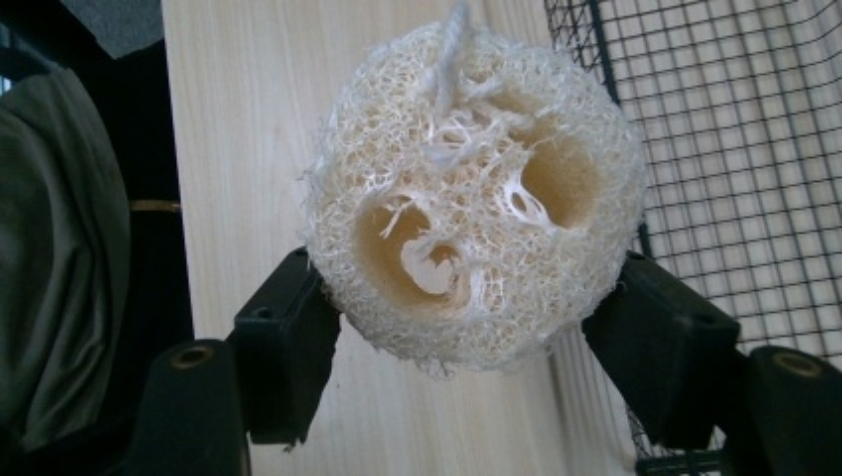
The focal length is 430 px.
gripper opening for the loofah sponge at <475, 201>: 5.6 centimetres.
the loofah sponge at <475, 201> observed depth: 7.3 centimetres.
